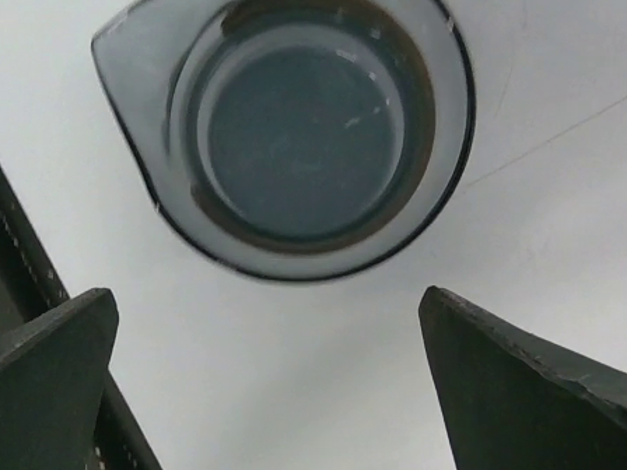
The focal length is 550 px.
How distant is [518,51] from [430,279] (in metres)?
0.104

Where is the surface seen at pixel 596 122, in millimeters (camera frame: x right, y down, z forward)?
(120, -48, 242)

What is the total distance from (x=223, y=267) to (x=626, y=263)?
0.582 ft

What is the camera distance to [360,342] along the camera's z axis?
25.1cm

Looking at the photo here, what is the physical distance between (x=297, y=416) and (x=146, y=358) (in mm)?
76

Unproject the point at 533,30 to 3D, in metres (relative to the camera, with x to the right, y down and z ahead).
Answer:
(0.092, -0.086, 0.237)

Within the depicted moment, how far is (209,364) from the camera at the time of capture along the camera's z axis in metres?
0.252

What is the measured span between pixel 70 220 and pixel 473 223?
0.596 feet

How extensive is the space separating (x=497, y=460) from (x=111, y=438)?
0.211 m

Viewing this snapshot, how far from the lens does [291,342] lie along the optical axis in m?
0.251

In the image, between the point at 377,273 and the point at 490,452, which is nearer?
the point at 490,452

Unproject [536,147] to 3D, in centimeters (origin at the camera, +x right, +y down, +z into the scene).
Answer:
(9.6, -3.8, 24.3)

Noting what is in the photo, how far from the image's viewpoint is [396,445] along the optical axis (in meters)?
0.257

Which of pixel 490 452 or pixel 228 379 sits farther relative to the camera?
pixel 228 379

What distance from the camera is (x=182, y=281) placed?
24.8cm

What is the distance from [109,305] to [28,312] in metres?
0.131

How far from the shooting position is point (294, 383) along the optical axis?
253 millimetres

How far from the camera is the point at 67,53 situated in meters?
0.235

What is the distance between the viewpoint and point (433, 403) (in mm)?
255

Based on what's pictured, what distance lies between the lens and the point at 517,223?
24.6cm
